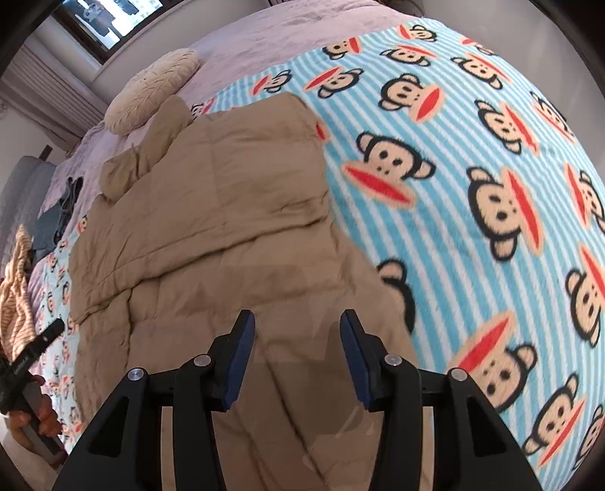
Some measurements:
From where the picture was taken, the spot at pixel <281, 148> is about 20.7 centimetres away.
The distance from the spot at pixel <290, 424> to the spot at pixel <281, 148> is 23.4 centimetres.
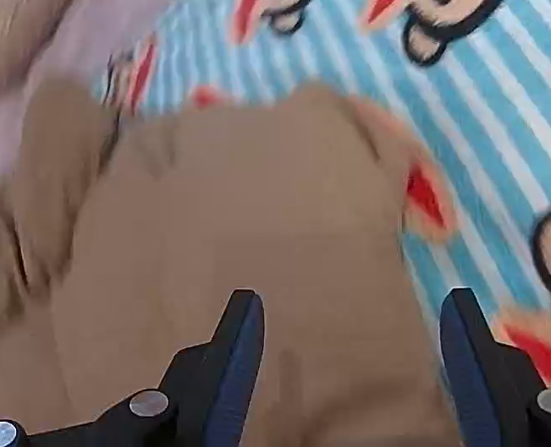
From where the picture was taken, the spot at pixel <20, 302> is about 39.2 centimetres away.
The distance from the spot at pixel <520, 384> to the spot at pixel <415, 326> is 9.5 centimetres.
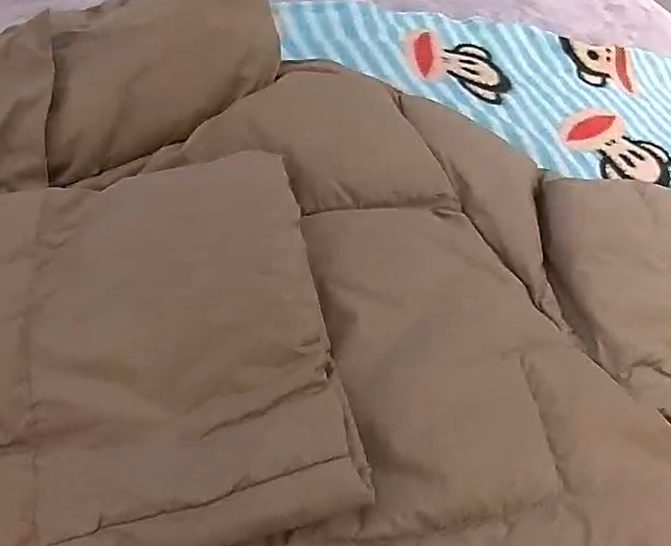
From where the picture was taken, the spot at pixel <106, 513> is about 14.0 centimetres away.
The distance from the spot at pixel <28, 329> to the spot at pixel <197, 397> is 6.0 centimetres.
